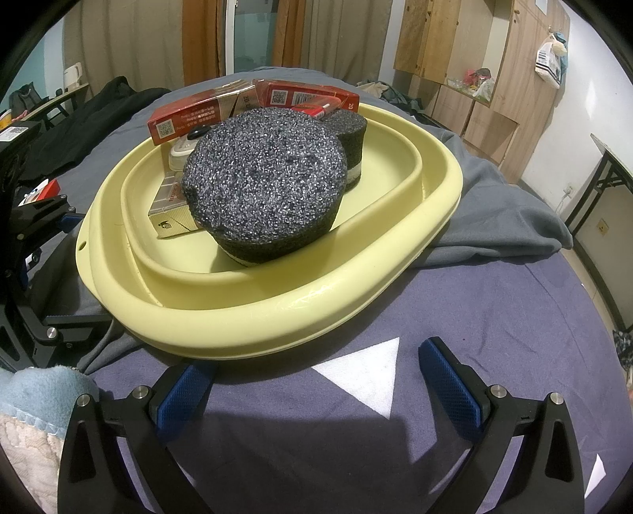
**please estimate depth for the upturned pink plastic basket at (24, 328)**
I don't see the upturned pink plastic basket anywhere in the frame.

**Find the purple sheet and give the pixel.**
(475, 316)

